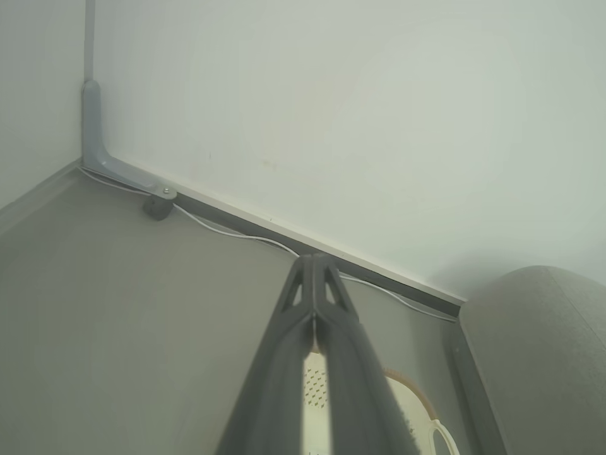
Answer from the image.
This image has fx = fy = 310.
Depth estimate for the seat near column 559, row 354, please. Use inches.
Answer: 18.8 in
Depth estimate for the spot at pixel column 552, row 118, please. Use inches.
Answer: 22.3 in
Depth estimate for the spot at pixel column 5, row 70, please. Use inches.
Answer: 17.5 in
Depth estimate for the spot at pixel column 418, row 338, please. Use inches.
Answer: 31.0 in
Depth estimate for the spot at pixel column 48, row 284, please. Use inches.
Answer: 21.0 in
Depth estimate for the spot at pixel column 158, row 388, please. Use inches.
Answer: 18.7 in
